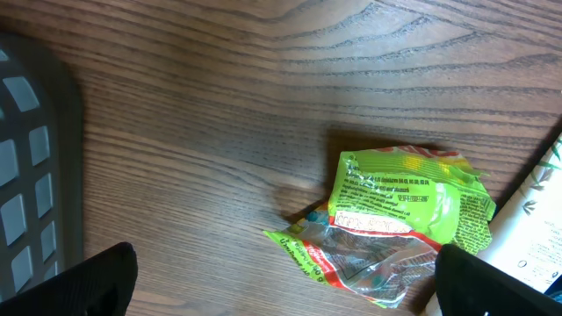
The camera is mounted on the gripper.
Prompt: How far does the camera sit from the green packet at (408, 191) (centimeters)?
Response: Looking through the camera, the green packet at (408, 191) is about 16.1 cm away.

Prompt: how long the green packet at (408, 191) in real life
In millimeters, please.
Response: The maximum extent of the green packet at (408, 191) is roughly 99 mm.

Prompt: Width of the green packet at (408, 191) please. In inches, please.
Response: The green packet at (408, 191) is approximately 2.2 in in width.

